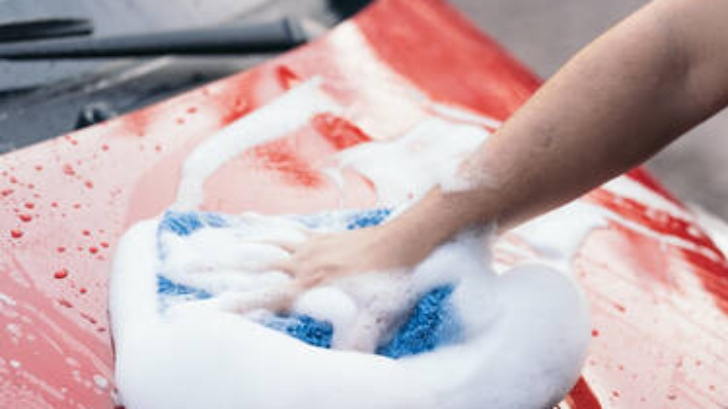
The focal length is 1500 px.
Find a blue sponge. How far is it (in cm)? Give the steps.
Pixel: (300, 326)
Opposite edges: (160, 240), (460, 330)
Size in pixels = sqrt((460 - 160)^2 + (330 - 240)^2) = 313 px
Real size: about 25.0 cm
Distance = focal length * real size / size in pixels = 1500 * 25.0 / 313 = 119.8 cm
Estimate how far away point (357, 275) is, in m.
1.198
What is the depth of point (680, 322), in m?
1.328
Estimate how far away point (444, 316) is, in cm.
119.8
